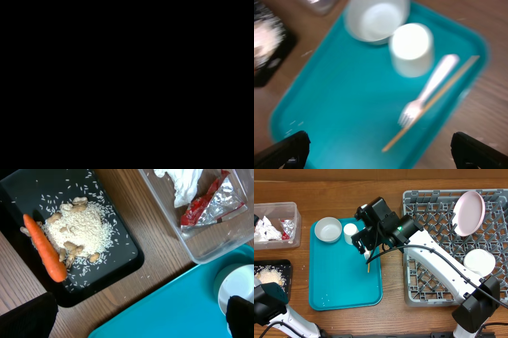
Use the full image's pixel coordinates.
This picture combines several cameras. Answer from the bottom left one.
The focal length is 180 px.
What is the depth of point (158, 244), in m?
0.361
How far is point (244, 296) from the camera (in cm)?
38.7
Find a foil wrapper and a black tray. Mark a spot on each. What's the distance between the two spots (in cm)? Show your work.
Foil wrapper: pixel (211, 202), depth ≈ 30.7 cm
Black tray: pixel (120, 258), depth ≈ 35.8 cm
Gap across the image ≈ 19.3 cm
Depth gap = 35.8 - 30.7 = 5.1 cm
Straight-line distance = √(gap across the image² + depth gap²) = √(19.3² + 5.1²) = 20.0 cm
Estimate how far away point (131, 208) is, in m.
0.343
